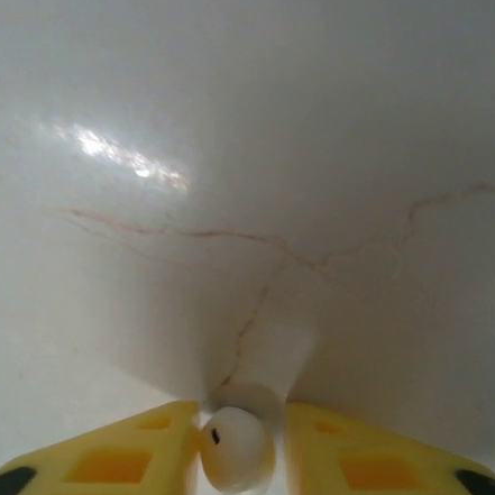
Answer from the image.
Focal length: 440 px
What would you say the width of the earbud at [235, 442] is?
1.5 cm
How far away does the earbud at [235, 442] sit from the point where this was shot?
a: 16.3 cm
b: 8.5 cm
b: 8.5 cm
